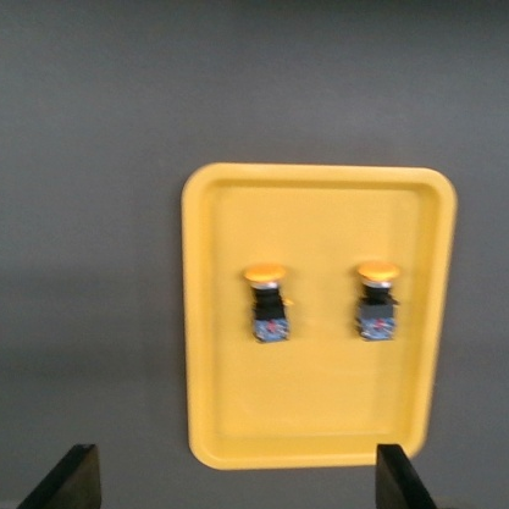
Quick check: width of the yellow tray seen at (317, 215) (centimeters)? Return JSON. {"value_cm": 27.4}
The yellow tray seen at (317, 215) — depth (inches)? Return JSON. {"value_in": 19.2}
